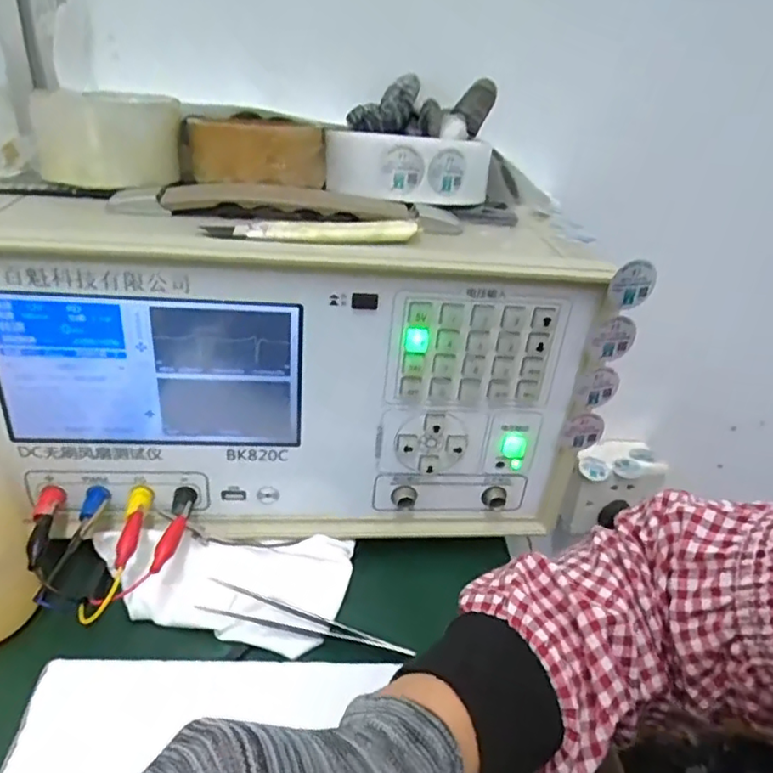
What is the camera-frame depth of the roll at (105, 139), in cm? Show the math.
Edge pixels: (33, 135), (178, 140)
Physical span across the view ≈ 8.8 cm
Apparent span = √((178 − 33)² + (140 − 135)²) = 145 px
Focal length ≈ 610 px
Distance = focal length × physical span ÷ apparent span = 610 × 8.8 ÷ 145 = 37.0 cm
